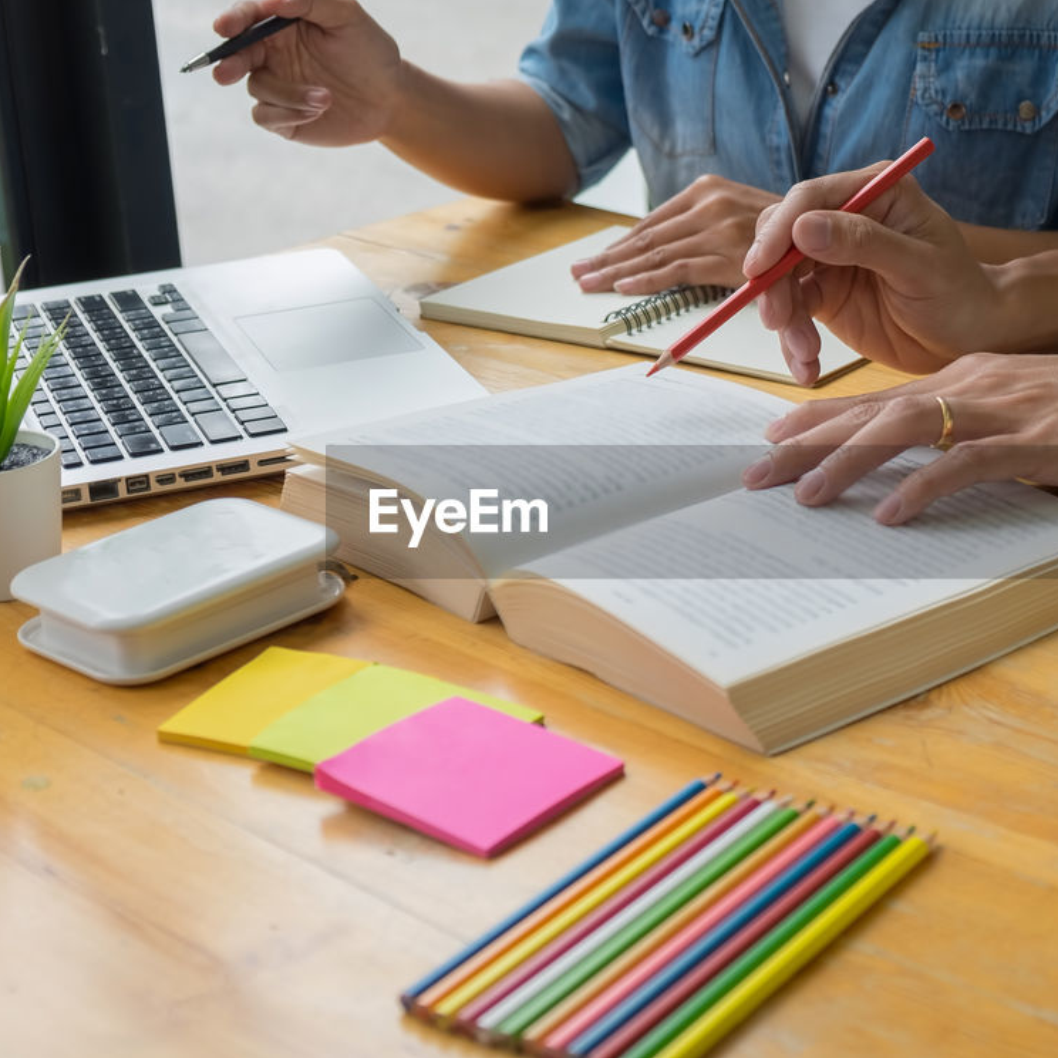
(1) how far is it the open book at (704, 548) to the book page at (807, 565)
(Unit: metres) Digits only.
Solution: 0.039
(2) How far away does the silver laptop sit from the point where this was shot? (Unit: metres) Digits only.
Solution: 1.106
